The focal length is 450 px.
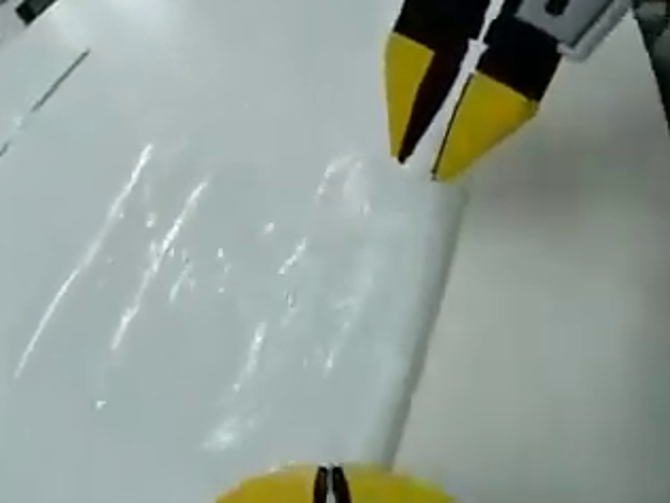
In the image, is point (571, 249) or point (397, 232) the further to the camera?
point (397, 232)

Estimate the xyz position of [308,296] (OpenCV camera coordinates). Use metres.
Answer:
(-0.011, 0.018, 0.184)

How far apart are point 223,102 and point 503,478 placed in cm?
27.0

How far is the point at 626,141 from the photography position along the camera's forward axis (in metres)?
0.182

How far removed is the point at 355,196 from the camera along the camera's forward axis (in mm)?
207

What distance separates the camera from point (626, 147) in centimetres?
18.0

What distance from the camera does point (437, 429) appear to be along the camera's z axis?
0.460 feet

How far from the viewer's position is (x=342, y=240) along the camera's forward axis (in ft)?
0.640

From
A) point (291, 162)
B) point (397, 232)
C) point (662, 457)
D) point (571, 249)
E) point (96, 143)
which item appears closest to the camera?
point (662, 457)

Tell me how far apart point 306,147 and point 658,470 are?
0.719 ft

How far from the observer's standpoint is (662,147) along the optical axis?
0.174 metres

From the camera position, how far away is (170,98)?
0.314 metres

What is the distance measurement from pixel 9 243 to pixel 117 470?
22.4 cm

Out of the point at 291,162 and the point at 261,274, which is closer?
the point at 261,274

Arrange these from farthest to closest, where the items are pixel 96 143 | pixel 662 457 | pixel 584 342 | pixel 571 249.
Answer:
pixel 96 143 → pixel 571 249 → pixel 584 342 → pixel 662 457

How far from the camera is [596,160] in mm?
181

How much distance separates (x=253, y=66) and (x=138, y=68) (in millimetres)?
150

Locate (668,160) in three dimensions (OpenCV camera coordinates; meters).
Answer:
(0.161, -0.044, 0.169)

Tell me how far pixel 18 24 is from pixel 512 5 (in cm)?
268.1

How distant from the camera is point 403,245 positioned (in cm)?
18.5

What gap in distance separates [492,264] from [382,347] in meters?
0.054

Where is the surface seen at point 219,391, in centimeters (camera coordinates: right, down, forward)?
(-4.6, 5.6, 17.0)

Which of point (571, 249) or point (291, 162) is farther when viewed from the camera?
point (291, 162)
